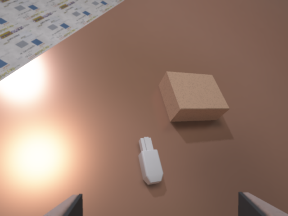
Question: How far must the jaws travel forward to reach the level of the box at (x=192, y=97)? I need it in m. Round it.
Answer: roughly 0.13 metres

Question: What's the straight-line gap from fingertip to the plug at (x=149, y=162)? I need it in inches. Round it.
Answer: roughly 3 inches

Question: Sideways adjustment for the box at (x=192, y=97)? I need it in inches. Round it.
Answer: 2 inches to the right

